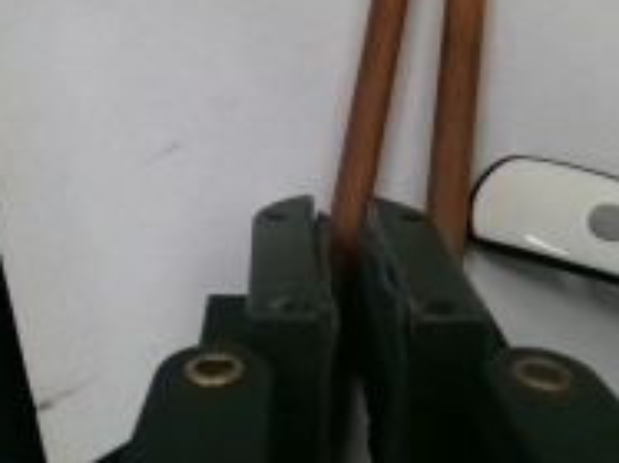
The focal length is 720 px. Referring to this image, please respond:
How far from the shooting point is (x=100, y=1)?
134 millimetres

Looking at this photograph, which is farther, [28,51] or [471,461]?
[28,51]

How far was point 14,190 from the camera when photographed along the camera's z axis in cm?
12.0

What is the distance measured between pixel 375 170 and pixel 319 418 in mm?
57

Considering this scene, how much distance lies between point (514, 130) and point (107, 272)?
7.1 cm

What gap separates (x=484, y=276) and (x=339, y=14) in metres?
0.06

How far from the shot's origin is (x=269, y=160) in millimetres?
121

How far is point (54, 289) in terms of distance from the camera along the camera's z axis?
11.3 cm

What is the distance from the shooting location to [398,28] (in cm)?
12.9

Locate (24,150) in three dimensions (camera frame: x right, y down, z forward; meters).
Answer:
(-0.050, -0.014, 0.122)

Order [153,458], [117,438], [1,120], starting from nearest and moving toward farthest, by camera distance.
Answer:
[153,458], [117,438], [1,120]

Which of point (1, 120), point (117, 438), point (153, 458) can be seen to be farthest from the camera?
point (1, 120)

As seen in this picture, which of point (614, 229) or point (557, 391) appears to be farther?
point (614, 229)

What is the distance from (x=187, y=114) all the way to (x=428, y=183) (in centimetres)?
4.3

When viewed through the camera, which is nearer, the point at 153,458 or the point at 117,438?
the point at 153,458

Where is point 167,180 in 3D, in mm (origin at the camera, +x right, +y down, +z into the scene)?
(-24, -9, 120)

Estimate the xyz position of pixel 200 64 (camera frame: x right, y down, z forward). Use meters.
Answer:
(-0.020, -0.030, 0.128)

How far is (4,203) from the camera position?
0.389 ft

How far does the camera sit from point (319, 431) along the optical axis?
73 millimetres

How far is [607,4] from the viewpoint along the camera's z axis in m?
0.13

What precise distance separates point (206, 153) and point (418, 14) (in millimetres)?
47

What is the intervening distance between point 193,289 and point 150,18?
5.4 cm

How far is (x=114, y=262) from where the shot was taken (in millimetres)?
115
